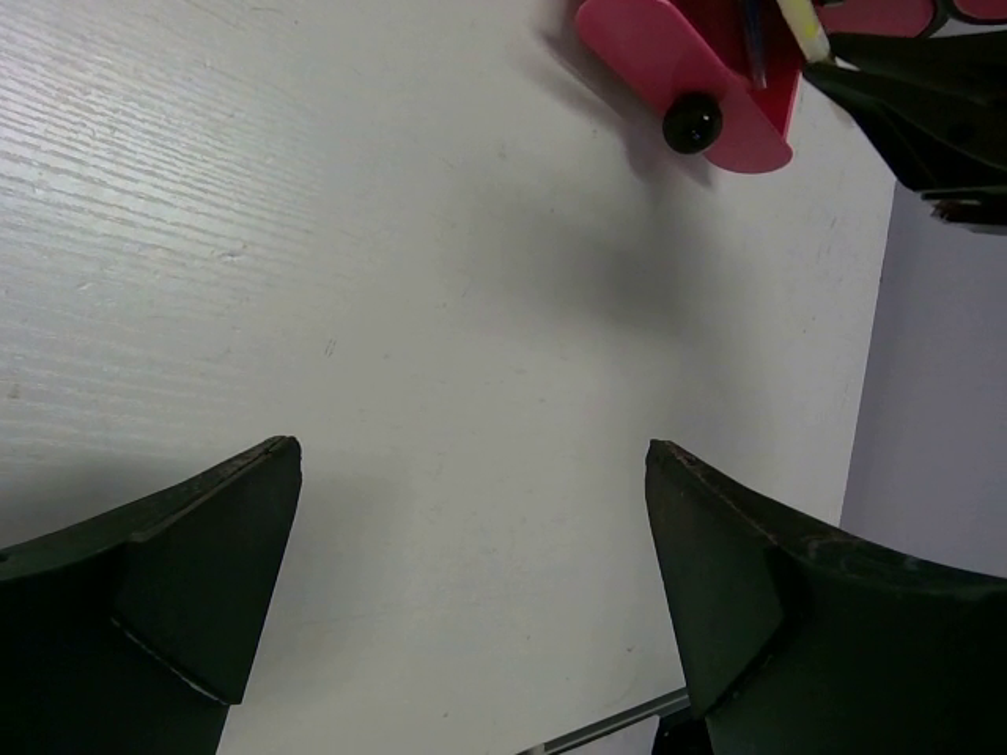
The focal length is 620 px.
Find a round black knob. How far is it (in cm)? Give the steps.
Pixel: (694, 121)
Edges: (692, 93), (692, 153)
Span in pixels = 153 - 93 = 60 px
True span ~ 2.9 cm
Distance = focal length * true span / span in pixels = 620 * 2.9 / 60 = 30.0 cm
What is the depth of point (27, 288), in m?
0.170
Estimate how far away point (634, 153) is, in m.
0.351
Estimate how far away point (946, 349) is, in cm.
66.7
